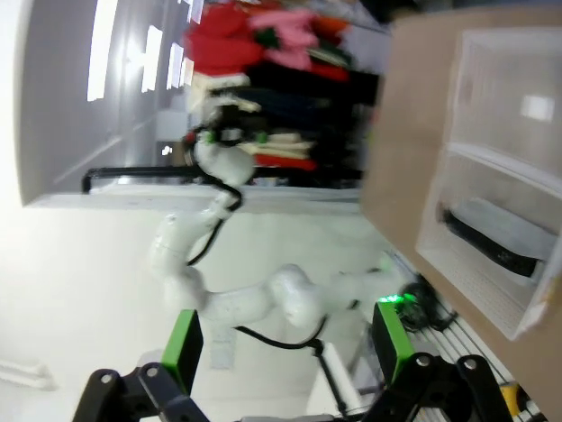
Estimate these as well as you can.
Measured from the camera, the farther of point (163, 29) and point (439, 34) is point (163, 29).
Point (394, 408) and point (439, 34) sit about 0.77 m from each other.
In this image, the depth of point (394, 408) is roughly 0.09 m.
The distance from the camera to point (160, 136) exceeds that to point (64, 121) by 3.76 m.
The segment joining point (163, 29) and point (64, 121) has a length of 3.56 m.
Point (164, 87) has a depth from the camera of 5.42 m.
